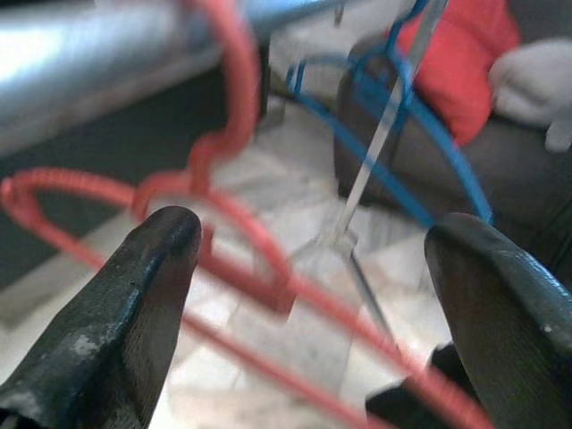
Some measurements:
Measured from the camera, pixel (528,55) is 87.3 cm away.
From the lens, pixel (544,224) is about 92.1 cm away.
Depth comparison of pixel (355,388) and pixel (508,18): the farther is pixel (508,18).
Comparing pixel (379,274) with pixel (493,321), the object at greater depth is pixel (379,274).
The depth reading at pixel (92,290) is 6.4 cm.
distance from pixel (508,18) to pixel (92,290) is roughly 143.6 cm
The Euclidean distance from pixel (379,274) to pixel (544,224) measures 44.4 cm.
